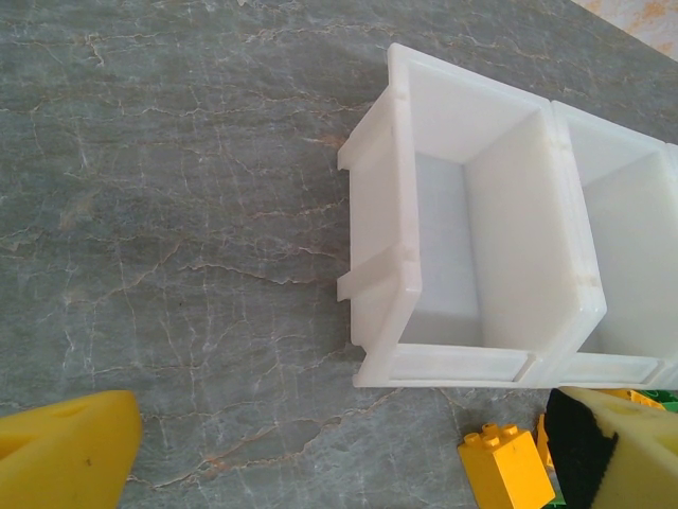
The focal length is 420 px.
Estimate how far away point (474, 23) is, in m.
0.402
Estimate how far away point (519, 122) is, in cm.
27.5
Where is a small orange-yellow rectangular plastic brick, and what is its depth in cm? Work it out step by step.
Position in the image: (506, 474)
Edge pixels: (470, 482), (539, 456)
Size in pixels = sqrt((539 - 470)^2 + (482 - 456)^2) = 74 px
True size ≈ 4.3 cm
Depth = focal length * true size / size in pixels = 420 * 4.3 / 74 = 24.4 cm
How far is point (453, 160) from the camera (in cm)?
32.4
